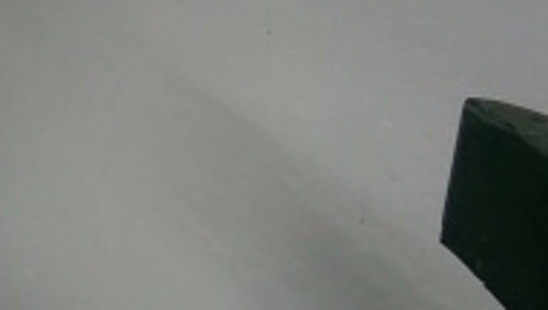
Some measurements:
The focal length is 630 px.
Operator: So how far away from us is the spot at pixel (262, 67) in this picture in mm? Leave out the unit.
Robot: 170
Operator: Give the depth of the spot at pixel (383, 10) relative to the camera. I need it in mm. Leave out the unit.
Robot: 174
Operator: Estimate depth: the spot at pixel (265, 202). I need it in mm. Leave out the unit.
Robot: 154
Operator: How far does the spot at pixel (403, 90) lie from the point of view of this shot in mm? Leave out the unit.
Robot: 163
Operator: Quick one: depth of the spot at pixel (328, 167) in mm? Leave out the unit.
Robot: 156
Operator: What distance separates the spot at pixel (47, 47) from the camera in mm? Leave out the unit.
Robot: 181
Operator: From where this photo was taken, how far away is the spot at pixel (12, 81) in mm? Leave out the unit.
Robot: 177
